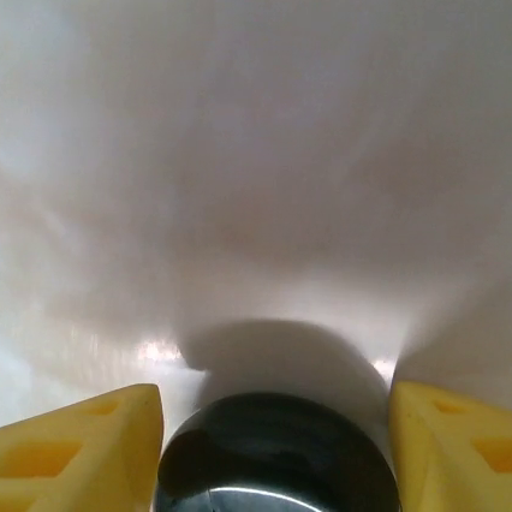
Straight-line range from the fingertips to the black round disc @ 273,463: 14 mm.
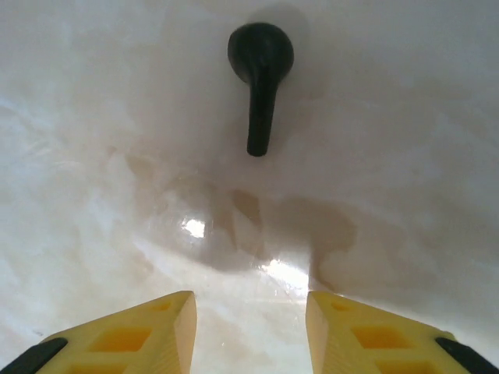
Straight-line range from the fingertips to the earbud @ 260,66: 68 mm.
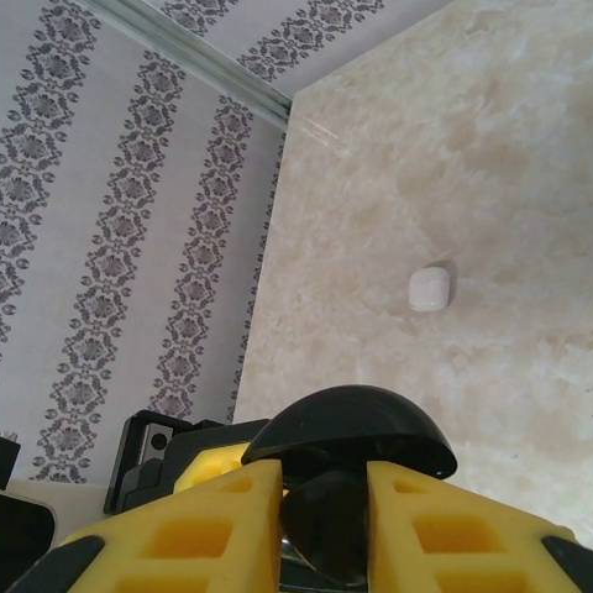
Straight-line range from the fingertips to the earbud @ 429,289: 414 mm.
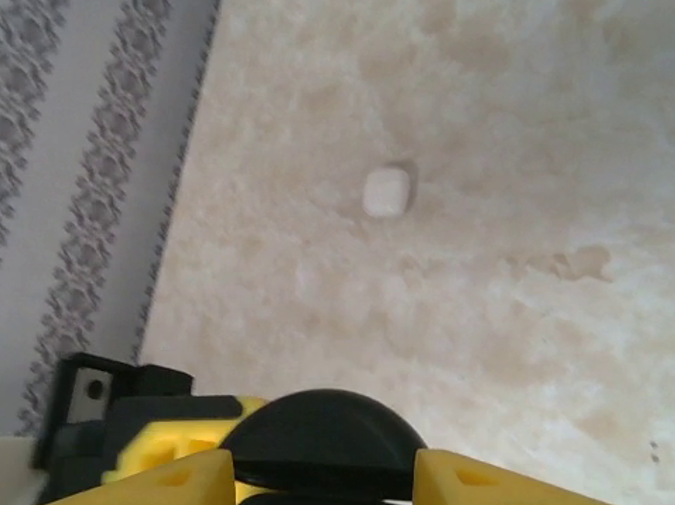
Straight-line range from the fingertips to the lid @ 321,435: 9 mm.
